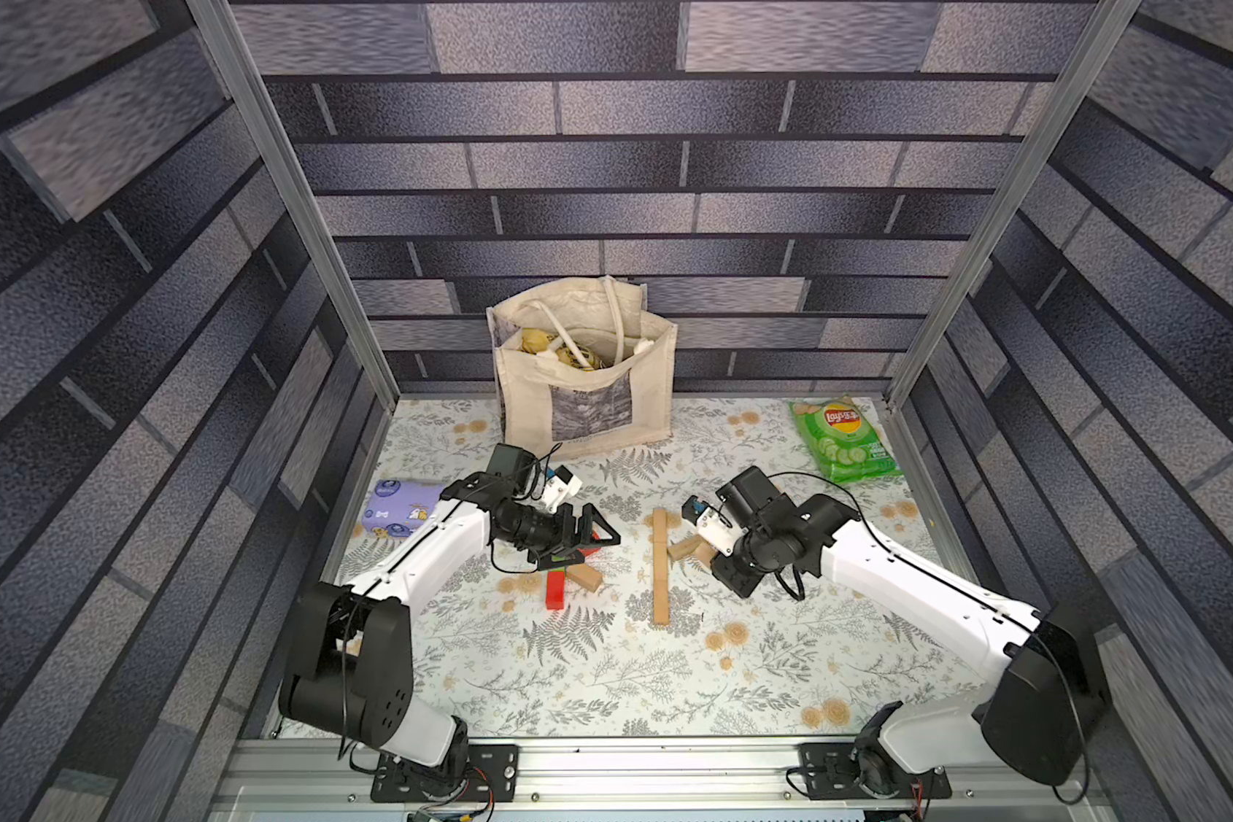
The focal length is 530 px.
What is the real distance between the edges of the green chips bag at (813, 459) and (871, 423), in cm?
14.9
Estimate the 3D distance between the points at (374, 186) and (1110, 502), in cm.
121.7
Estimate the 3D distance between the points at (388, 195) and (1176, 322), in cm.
113.8
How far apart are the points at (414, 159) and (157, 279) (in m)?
0.418
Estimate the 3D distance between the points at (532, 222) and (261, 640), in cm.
82.3
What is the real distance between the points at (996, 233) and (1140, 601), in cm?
62.9
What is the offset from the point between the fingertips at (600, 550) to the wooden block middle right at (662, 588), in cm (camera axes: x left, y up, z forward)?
-10.6, -8.9, 10.2
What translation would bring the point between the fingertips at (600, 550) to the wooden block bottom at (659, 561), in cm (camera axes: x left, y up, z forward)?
-10.5, -4.8, 13.9
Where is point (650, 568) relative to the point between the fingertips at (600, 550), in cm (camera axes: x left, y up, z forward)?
-8.7, -5.9, 13.0
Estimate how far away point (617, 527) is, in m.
1.021
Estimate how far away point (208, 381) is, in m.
0.712
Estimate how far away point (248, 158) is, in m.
0.797
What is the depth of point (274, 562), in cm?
85.6
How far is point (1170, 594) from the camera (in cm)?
64.6
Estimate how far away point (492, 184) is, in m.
0.904
